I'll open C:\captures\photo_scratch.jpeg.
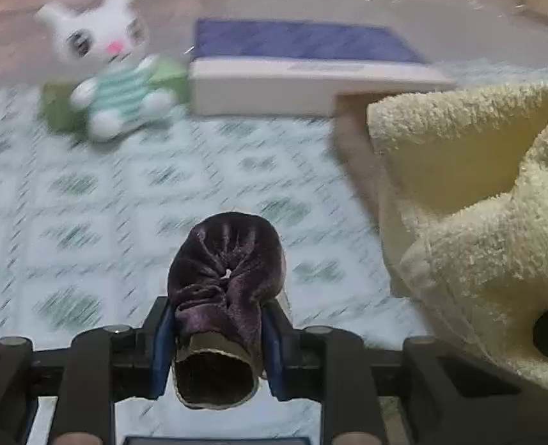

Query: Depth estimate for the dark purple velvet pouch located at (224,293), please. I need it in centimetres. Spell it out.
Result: fifteen centimetres
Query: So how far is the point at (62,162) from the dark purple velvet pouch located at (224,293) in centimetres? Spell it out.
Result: forty-two centimetres
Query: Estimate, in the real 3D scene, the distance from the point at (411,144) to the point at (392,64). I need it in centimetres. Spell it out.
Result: fifty centimetres
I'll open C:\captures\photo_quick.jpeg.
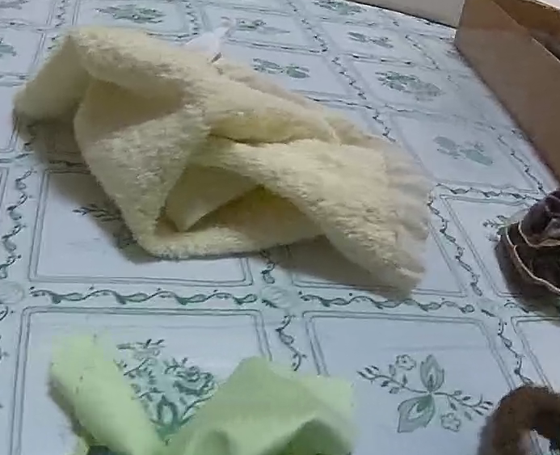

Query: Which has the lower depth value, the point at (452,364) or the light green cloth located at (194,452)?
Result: the light green cloth located at (194,452)
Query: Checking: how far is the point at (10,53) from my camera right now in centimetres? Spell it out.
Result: thirty-five centimetres
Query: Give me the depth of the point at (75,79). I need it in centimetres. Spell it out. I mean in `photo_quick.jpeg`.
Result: twenty-five centimetres
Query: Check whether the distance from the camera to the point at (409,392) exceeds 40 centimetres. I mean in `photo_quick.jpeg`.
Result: no
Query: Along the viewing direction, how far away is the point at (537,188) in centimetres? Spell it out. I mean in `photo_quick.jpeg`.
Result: thirty-six centimetres
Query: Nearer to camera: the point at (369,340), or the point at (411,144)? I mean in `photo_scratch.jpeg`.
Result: the point at (411,144)
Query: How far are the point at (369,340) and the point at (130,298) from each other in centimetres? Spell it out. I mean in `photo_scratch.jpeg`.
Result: eighteen centimetres
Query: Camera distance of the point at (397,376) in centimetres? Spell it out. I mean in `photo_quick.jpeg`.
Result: twenty-one centimetres
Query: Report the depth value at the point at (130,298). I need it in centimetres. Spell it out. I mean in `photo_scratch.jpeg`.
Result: thirty-five centimetres
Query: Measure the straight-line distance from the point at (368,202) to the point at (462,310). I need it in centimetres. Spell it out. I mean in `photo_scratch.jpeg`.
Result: thirty centimetres
